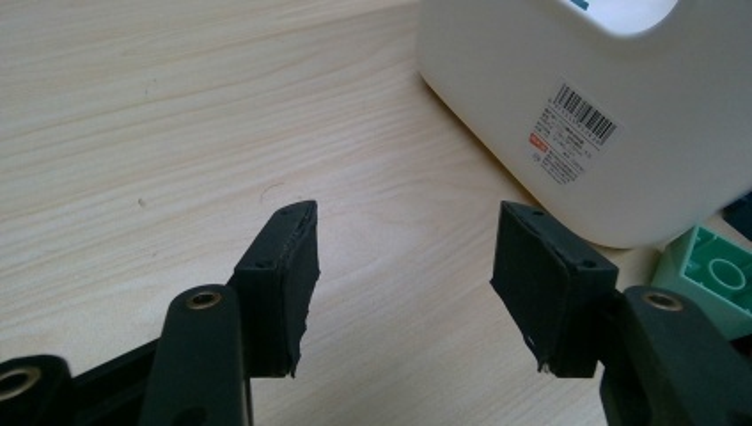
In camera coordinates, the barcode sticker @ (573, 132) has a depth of 6 in.
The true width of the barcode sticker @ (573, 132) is 1 in.
